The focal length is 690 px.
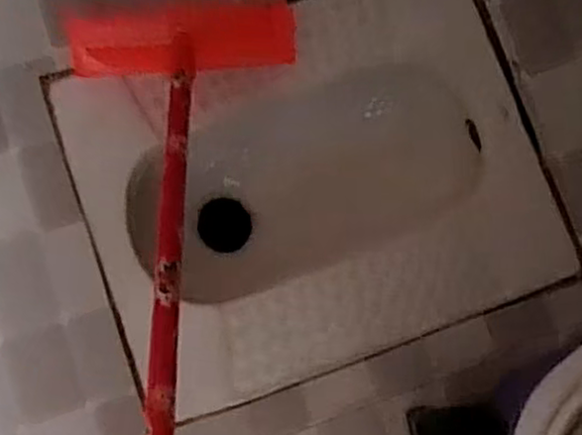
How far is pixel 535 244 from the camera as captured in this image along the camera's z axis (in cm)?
82.3

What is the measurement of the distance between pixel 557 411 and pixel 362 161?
39.1 centimetres

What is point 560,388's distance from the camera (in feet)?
1.85

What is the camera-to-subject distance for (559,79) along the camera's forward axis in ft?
2.76

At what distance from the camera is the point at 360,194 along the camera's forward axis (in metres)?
0.87

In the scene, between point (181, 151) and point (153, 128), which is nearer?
point (181, 151)

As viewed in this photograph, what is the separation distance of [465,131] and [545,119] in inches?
3.69

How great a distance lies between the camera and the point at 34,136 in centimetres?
77.1

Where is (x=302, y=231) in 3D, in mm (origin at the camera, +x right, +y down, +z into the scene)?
(15, 18, 902)

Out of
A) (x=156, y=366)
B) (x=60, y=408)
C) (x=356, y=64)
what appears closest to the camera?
(x=156, y=366)

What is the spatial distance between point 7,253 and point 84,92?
0.20 m

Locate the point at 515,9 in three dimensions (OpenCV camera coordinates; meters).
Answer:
(0.270, -0.251, 0.834)

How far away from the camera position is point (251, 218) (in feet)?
3.07

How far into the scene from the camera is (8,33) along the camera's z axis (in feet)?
2.53

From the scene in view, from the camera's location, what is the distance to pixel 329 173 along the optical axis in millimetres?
863

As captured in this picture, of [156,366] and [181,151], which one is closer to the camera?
[156,366]

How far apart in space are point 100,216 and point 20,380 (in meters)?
0.20

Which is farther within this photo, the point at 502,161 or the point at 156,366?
the point at 502,161

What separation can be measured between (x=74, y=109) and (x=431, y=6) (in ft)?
1.44

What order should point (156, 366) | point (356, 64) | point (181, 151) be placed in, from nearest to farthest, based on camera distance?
point (156, 366)
point (181, 151)
point (356, 64)

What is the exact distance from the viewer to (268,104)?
0.81 m

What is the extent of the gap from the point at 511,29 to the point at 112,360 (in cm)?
60.5

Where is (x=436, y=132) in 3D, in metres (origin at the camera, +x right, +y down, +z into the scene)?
(0.178, -0.105, 0.846)
